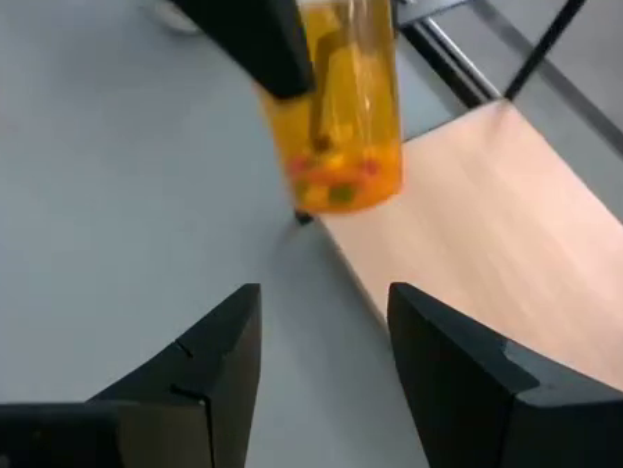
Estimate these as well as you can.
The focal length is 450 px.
Q: depth from camera for point [106, 181]
A: 364mm
Q: Please tell me the depth of point [17, 338] as seen from the camera.
A: 307mm
Q: Work out how far point [175, 271] is from the camera's viewpoint.
A: 339mm
